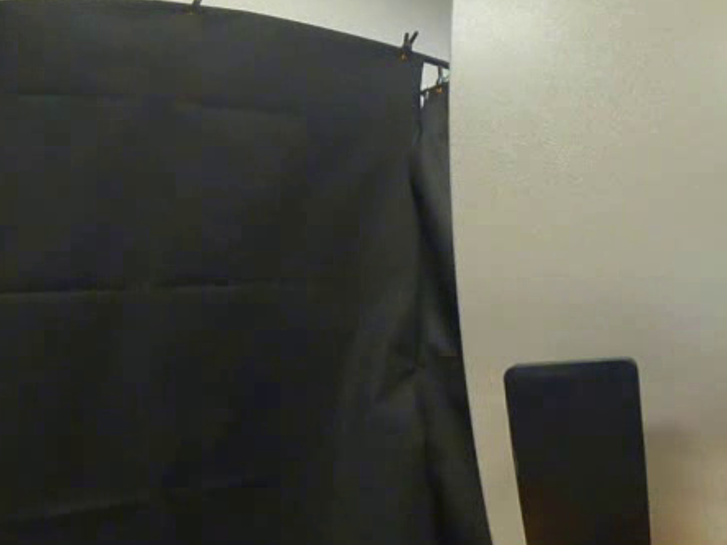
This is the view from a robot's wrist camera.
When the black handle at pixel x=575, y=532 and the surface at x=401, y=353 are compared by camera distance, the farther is the surface at x=401, y=353.
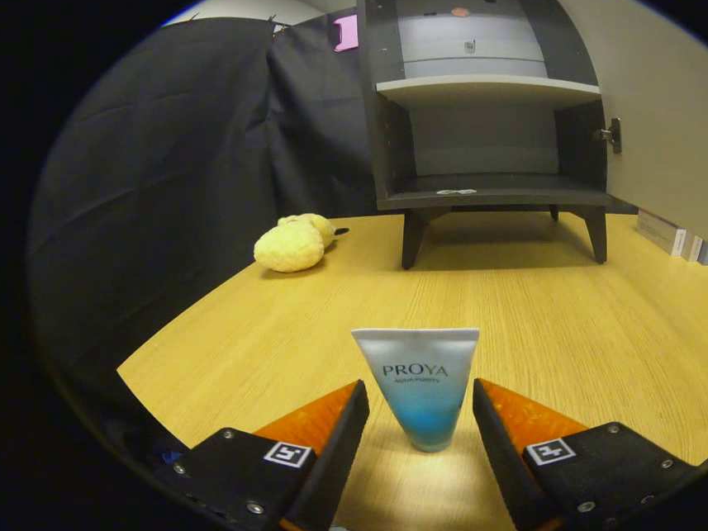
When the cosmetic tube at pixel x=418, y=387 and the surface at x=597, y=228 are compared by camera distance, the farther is the surface at x=597, y=228.
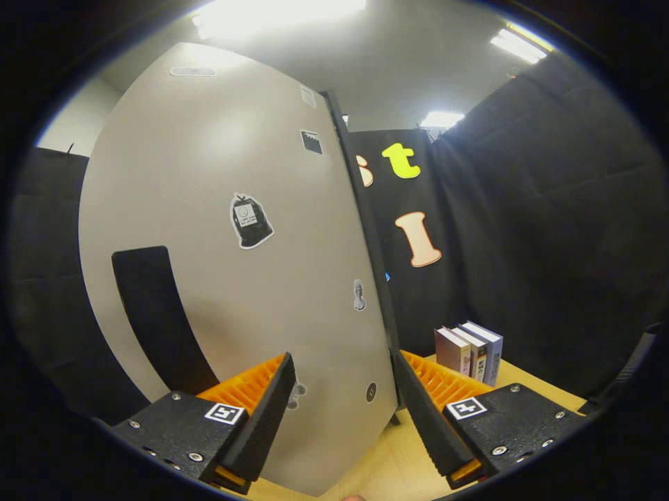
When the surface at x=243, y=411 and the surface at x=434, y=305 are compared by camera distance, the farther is the surface at x=434, y=305.
